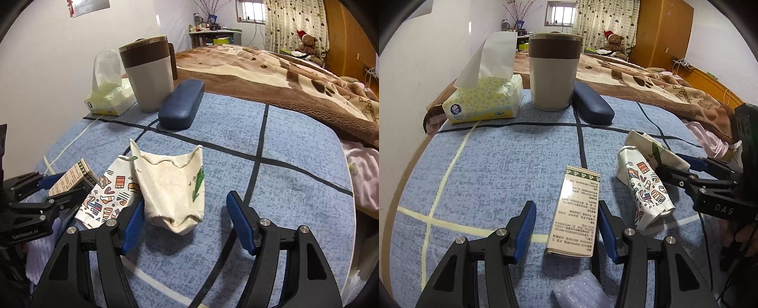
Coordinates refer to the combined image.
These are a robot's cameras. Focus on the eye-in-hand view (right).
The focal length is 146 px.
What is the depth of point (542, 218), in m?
0.119
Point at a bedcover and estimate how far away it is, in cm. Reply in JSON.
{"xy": [497, 170], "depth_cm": 14.5}
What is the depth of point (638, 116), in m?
0.256
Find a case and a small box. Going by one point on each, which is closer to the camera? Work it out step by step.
Case: pixel (592, 106), depth: about 21.4 cm
Small box: pixel (577, 213), depth: about 9.7 cm
Comparison: 9.7 < 21.4
Answer: small box
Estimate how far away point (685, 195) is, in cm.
14.7
